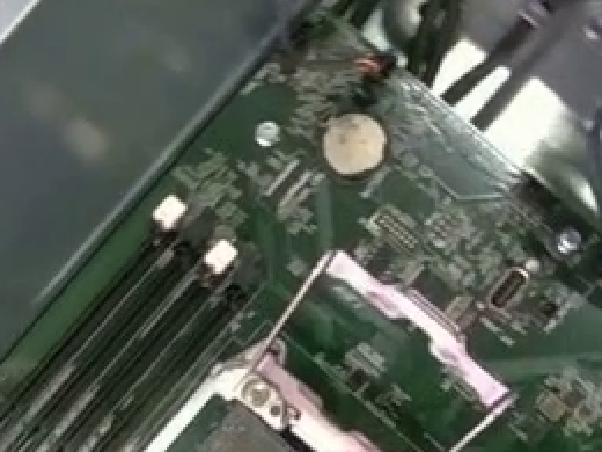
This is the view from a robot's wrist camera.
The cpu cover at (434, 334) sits 29 cm from the camera.
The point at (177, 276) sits 29 cm from the camera.
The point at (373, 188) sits 29 cm from the camera.
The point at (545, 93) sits 31 cm from the camera.
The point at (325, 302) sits 29 cm from the camera.
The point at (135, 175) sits 28 cm from the camera.
